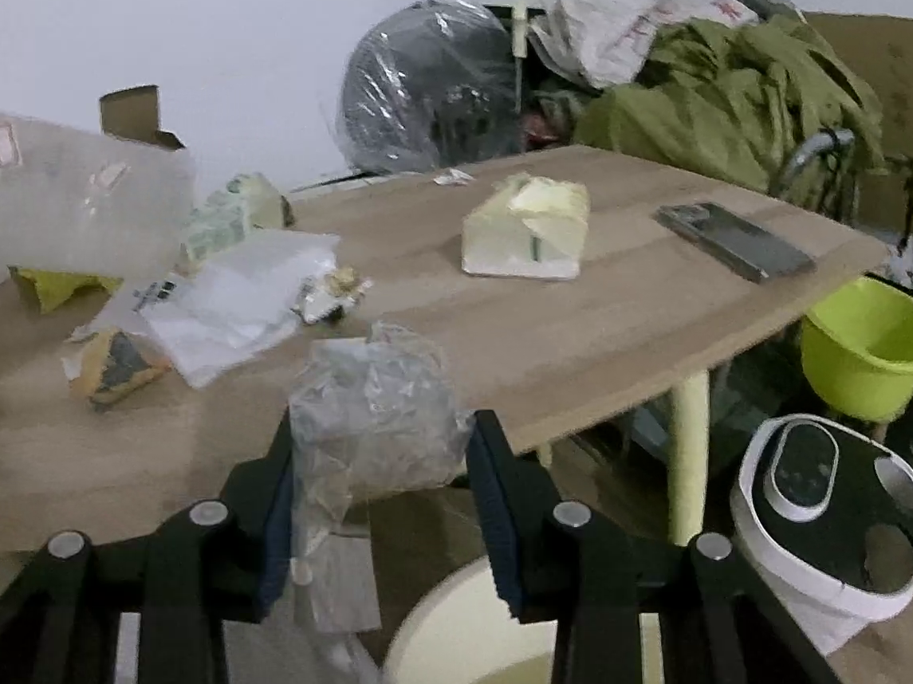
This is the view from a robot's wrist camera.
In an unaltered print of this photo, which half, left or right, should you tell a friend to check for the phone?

Right

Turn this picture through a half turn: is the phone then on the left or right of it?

Left

